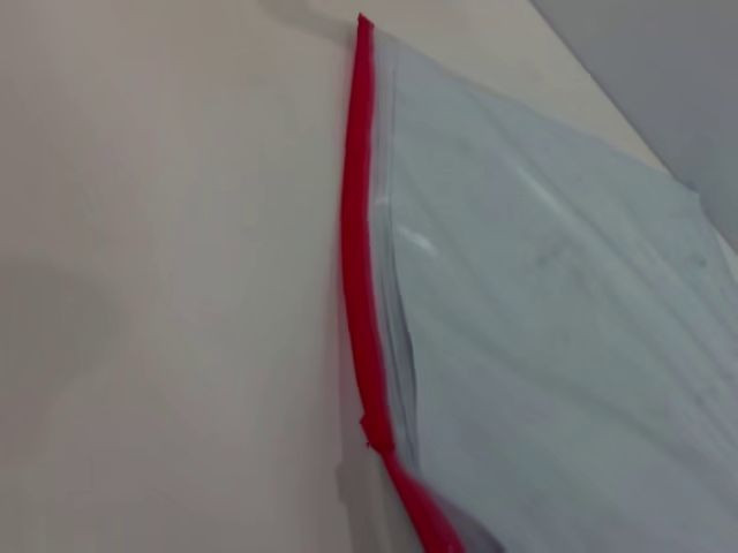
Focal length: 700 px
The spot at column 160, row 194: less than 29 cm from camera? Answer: yes
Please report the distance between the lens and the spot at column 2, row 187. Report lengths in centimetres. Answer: It's 19.9 cm away.
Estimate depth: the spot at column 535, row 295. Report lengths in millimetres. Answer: I'd say 284 mm.
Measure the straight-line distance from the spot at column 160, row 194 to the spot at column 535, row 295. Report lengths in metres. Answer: Looks like 0.150 m.
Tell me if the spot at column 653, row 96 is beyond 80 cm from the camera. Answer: no
